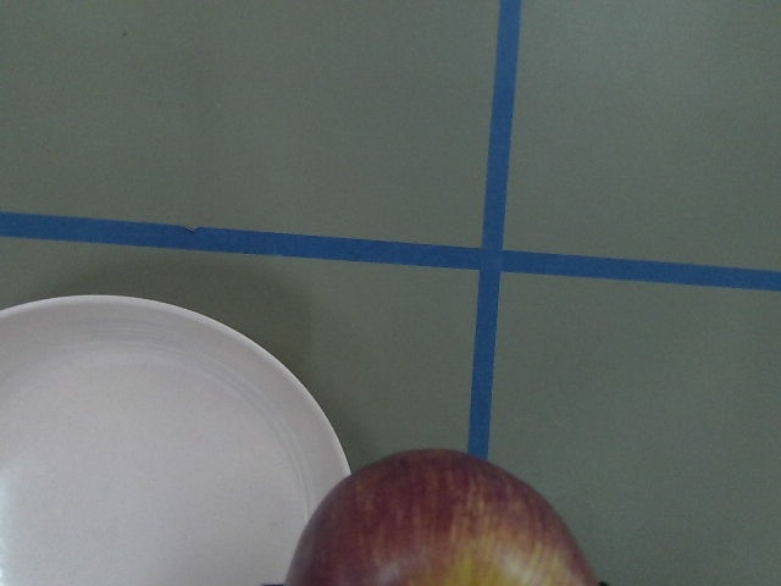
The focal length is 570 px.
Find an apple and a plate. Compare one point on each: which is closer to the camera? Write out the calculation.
Apple: at (424, 518), depth ≈ 14.2 cm
Plate: at (169, 457), depth ≈ 24.0 cm
Comparison: 14.2 < 24.0
Closer to the camera: apple
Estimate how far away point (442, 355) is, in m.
0.26
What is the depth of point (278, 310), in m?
0.25
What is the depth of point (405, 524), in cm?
14.2
